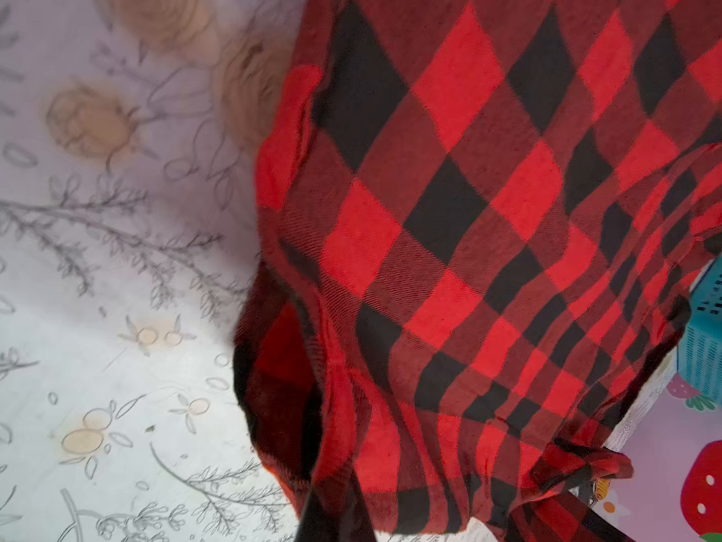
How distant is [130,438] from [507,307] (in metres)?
0.208

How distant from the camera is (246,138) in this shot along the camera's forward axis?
0.381 feet

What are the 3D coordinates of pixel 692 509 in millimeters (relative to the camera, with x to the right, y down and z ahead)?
(578, 391, 612)

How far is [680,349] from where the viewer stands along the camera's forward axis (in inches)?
22.92

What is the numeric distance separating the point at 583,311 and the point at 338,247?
227 millimetres

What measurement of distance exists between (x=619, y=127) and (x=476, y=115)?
105mm

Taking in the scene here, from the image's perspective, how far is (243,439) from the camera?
159 millimetres

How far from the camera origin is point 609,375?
39.8cm

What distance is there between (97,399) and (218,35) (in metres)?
0.124

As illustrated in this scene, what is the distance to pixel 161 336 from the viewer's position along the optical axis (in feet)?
0.398

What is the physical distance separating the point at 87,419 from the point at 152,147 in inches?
3.76

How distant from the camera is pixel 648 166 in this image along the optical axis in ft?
0.741

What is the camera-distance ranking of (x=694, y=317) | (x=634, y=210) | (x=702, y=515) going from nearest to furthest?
(x=634, y=210), (x=694, y=317), (x=702, y=515)

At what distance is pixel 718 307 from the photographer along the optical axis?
482mm

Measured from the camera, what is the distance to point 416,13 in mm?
121

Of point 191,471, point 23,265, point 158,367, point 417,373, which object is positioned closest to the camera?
point 23,265

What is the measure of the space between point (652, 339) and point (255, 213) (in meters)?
0.506

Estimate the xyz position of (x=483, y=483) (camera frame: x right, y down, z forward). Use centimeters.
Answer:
(10.7, 17.6, 29.7)

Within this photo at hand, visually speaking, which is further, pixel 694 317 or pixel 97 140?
pixel 694 317

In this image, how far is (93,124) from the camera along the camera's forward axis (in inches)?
3.64

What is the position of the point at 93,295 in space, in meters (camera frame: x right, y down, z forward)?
(-0.088, 0.007, 0.105)

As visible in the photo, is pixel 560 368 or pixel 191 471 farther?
pixel 560 368

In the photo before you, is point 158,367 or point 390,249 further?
point 390,249
